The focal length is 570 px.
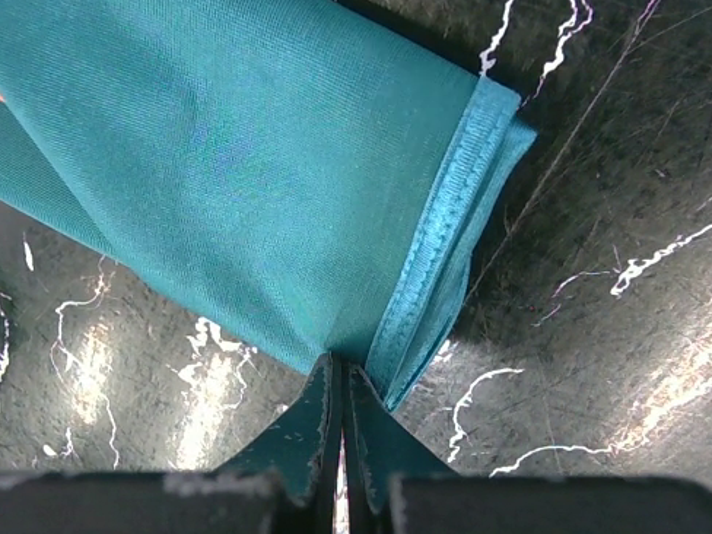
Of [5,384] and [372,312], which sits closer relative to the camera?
[372,312]

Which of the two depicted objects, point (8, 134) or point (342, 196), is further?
point (8, 134)

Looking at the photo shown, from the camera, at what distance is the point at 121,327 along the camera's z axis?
190 mm

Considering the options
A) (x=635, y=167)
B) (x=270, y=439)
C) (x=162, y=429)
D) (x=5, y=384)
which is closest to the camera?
(x=270, y=439)

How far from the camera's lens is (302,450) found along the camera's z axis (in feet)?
0.29

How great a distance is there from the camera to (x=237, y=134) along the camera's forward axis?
129mm

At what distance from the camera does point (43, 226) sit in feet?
0.60

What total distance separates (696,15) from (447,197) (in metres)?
0.06

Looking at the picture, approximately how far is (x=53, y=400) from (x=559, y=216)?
0.20 m

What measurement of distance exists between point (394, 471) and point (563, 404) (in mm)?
86

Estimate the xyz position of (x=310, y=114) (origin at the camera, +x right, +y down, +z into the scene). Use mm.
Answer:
(-10, -32, 121)

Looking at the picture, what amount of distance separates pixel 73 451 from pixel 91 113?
0.515ft

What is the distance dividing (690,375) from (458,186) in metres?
0.08

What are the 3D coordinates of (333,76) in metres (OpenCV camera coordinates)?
(-0.005, -0.038, 0.117)

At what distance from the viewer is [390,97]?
0.12m

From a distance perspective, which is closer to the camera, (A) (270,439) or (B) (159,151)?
(A) (270,439)

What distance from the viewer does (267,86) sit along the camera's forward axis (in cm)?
12.2

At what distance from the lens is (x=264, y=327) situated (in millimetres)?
148

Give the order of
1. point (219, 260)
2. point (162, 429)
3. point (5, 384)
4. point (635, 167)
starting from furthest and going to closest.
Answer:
1. point (5, 384)
2. point (162, 429)
3. point (219, 260)
4. point (635, 167)

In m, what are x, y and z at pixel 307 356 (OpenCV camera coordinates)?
(-0.013, 0.024, 0.149)

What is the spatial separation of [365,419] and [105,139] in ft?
0.30

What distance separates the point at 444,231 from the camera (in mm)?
117

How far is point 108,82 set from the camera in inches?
5.19
